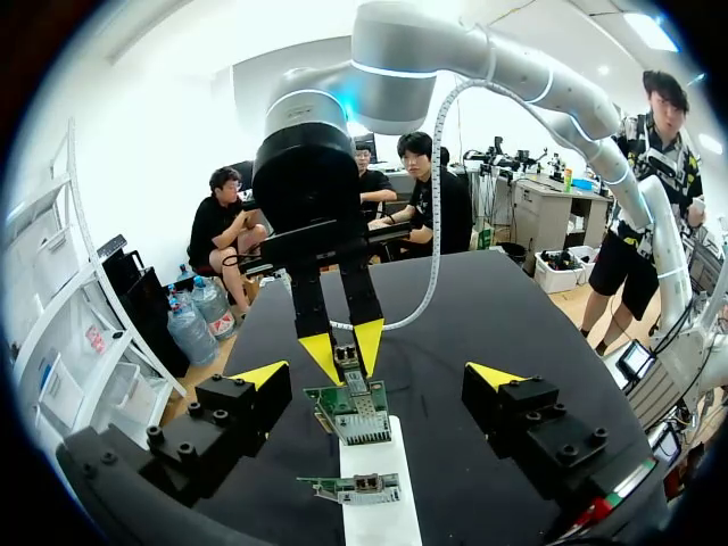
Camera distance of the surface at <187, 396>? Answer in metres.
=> Around 1.03 metres
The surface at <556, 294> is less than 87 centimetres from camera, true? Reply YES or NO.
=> NO
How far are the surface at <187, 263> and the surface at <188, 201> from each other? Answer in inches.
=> Around 27 inches
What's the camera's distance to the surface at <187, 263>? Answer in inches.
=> Around 73 inches
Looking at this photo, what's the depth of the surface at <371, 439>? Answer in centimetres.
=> Around 24 centimetres
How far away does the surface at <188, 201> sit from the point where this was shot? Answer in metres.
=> Around 1.90 metres
